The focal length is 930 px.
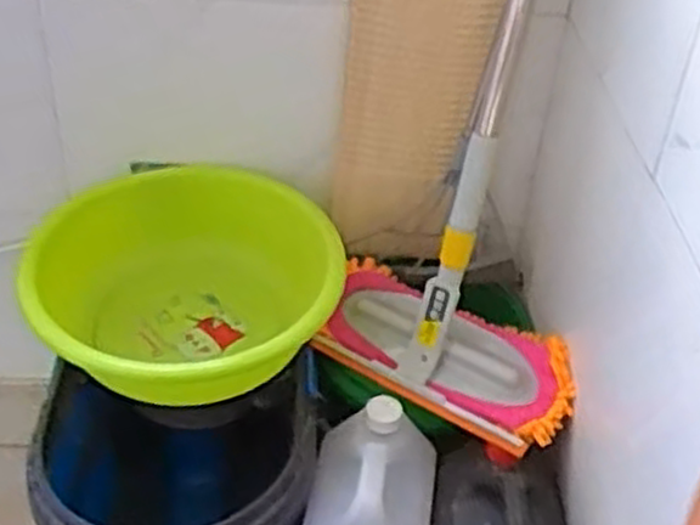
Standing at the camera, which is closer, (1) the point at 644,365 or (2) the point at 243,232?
(1) the point at 644,365

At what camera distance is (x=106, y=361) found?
3.022 feet

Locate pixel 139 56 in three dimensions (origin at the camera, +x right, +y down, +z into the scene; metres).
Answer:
(-0.242, -0.236, 1.077)

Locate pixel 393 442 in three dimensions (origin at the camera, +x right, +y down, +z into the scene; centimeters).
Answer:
(4.7, 19.5, 100.8)

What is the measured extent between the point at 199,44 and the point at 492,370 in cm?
49.4

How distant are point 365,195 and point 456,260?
0.621 ft

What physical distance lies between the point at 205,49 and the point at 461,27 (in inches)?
11.40

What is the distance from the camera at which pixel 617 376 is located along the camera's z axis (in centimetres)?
104.1

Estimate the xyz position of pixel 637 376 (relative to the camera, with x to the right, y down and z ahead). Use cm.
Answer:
(32.1, 12.7, 103.0)

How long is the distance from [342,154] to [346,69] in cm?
10.5

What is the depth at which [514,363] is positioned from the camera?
1.037m

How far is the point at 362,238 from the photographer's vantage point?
45.82 inches

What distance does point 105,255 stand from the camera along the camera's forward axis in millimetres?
1147

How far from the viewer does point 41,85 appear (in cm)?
110.6

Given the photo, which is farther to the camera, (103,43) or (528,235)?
(528,235)

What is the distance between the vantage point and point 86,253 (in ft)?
3.742

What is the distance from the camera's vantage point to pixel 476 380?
1.043m

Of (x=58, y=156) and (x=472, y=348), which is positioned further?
(x=58, y=156)

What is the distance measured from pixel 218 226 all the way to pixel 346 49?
26.9 cm

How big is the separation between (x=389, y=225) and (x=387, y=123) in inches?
5.00

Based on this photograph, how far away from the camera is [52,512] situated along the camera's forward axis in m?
0.942
